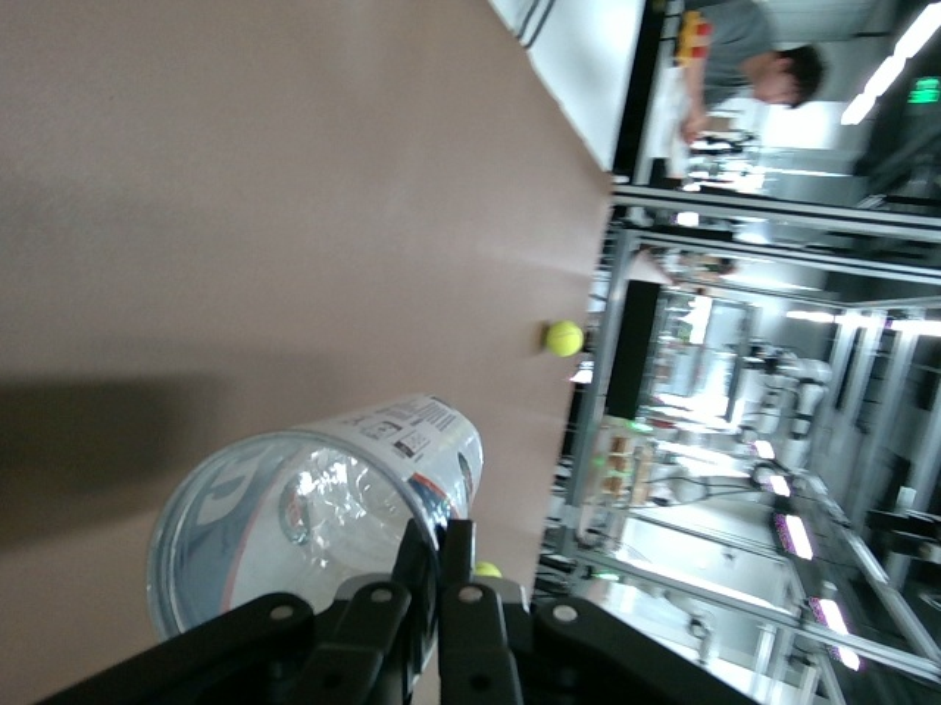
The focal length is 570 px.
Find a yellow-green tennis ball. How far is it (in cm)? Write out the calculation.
Pixel: (563, 337)
Opposite edges: (546, 338), (582, 338)
Span in pixels = 582 − 546 = 36 px
True span ≈ 6.7 cm
Distance from the camera = focal length × true span ÷ span in pixels = 570 × 6.7 ÷ 36 = 106.1 cm
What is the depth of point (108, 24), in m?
0.245
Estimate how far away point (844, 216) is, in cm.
111.8
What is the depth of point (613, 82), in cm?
116.6
